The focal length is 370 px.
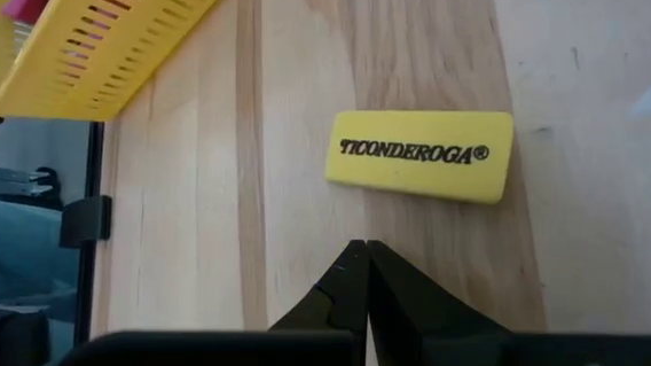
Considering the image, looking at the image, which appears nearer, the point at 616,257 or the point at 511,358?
the point at 511,358

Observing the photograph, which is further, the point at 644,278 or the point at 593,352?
the point at 644,278

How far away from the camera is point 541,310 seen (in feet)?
0.255

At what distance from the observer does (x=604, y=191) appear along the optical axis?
74mm

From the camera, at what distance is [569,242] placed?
7.7 cm

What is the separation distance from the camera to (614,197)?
7.3 centimetres

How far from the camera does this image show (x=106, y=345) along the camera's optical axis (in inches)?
1.37

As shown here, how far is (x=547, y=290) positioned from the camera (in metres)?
0.078

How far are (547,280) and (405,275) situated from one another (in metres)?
0.031

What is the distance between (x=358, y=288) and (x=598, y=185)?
2.11 inches

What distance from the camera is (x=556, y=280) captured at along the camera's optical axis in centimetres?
7.7

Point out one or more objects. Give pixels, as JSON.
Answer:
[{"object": "yellow eraser", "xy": [420, 156]}]

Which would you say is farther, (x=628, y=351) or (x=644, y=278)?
(x=644, y=278)

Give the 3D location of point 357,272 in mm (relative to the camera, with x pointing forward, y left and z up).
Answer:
(81, -7, -20)

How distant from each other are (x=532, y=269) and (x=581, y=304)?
11mm

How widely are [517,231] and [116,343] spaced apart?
80 mm

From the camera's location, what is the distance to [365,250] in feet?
0.310

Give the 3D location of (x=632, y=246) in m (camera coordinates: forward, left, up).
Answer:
(0.070, -0.059, -0.012)
